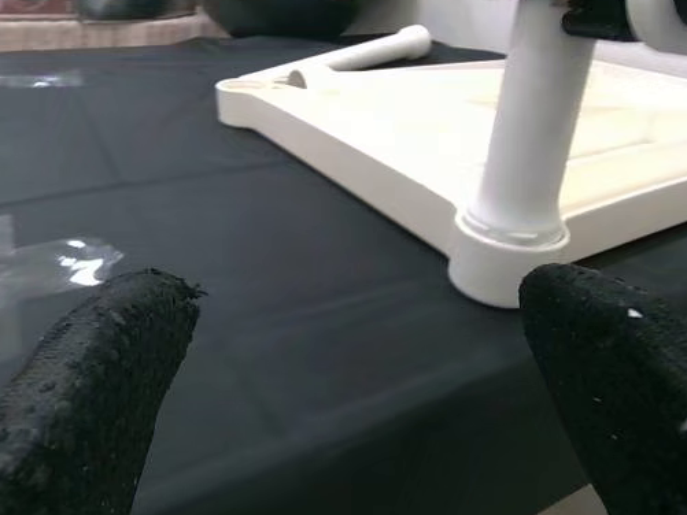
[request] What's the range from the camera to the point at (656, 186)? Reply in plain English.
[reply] The distance between the lens and the point at (656, 186) is 0.317 metres.
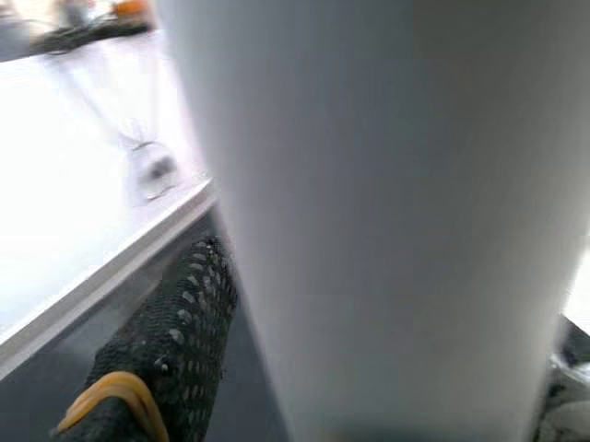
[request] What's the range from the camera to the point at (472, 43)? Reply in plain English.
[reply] The distance between the lens and the point at (472, 43) is 0.037 metres.
